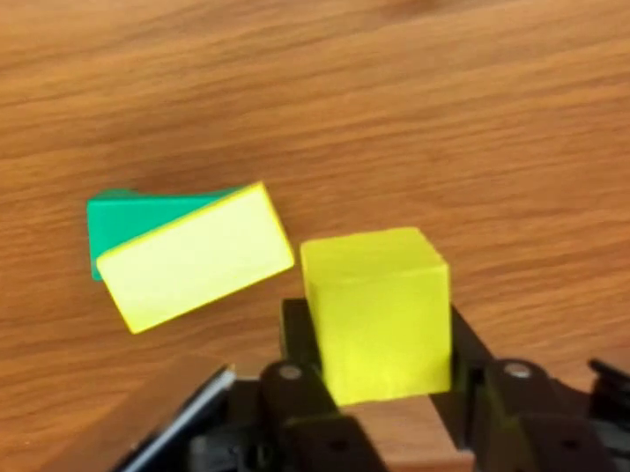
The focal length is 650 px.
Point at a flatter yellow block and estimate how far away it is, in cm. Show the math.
Position in the image: (216, 250)
Edge pixels: (112, 295), (279, 222)
Size in the image = √((279 - 112)² + (295 - 222)²) = 182 px
Physical size ≈ 5.3 cm
Depth = focal length · physical size / size in the image = 650 · 5.3 / 182 = 18.9 cm
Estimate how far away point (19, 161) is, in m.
0.250
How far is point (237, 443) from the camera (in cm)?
11.8
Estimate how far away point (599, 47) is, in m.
0.233
